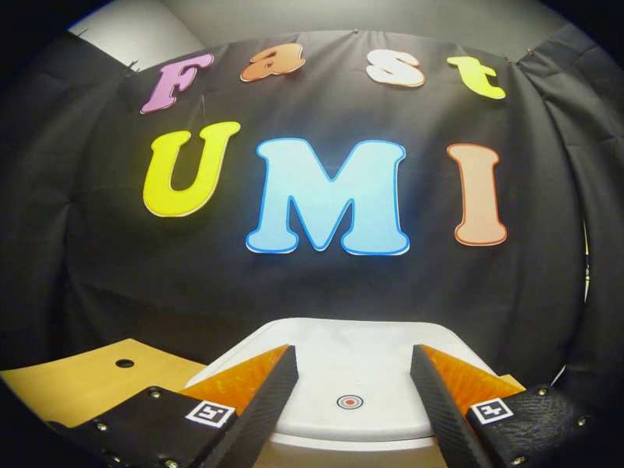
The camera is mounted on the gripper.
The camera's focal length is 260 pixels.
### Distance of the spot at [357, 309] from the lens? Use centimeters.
51.2 cm

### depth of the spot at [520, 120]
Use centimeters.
50.6 cm

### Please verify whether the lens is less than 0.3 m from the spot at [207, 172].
no

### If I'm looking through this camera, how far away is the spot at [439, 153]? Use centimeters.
52.9 cm

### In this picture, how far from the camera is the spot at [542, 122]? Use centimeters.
48.0 cm

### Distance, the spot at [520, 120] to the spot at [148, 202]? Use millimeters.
1166 mm

